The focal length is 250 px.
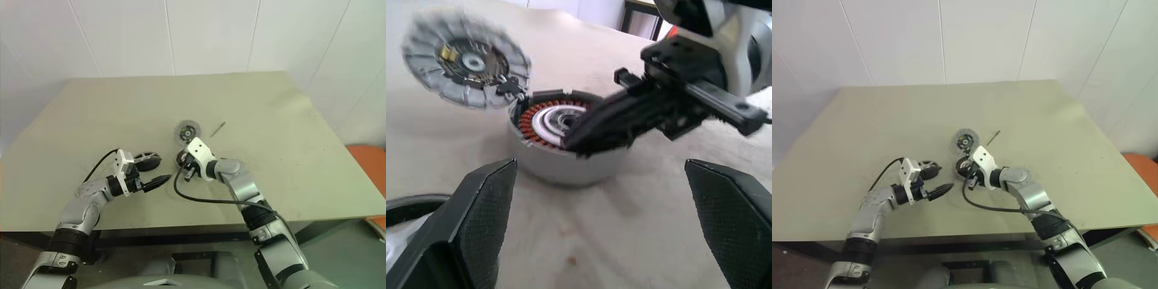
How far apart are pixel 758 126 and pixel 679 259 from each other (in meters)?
0.079

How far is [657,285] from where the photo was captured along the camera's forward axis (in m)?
0.121

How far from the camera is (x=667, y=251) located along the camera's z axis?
13.8cm

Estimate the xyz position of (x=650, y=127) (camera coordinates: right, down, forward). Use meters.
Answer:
(0.044, -0.010, 0.157)

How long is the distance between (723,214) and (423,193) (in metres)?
0.146

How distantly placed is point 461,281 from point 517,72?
6.73 inches

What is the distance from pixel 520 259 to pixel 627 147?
0.093 metres

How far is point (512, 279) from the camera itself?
111mm

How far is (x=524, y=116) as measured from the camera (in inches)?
7.20

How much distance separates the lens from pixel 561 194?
0.158 metres

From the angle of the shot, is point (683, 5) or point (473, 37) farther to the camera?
point (473, 37)

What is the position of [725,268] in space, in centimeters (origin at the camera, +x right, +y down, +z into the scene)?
(4.4, 3.8, 7.5)

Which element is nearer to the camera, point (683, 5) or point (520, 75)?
point (683, 5)

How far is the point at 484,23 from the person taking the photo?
0.599 ft

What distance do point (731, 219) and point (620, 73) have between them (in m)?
0.150

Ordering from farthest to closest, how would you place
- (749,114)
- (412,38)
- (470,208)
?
1. (412,38)
2. (749,114)
3. (470,208)

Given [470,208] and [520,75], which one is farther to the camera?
[520,75]

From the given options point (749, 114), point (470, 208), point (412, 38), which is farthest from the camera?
point (412, 38)

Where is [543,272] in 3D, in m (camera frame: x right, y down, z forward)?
(-0.017, 0.061, 0.117)

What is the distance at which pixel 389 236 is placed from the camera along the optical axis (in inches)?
4.33

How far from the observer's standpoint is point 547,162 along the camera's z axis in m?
0.155

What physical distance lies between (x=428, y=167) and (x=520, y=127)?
0.063m

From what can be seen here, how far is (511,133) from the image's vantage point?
6.54 inches
